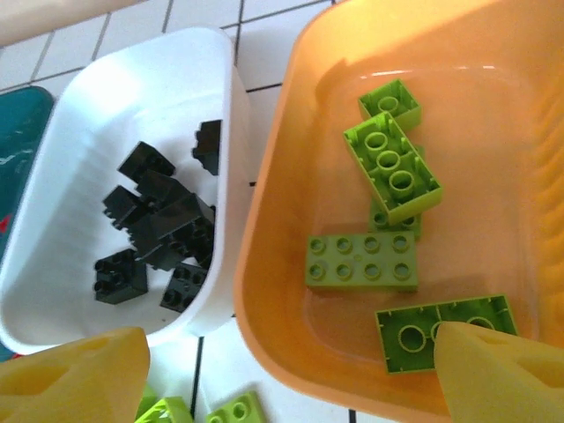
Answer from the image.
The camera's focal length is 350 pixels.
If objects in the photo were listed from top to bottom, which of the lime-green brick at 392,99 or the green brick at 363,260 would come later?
the green brick

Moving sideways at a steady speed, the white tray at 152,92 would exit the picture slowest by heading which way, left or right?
right

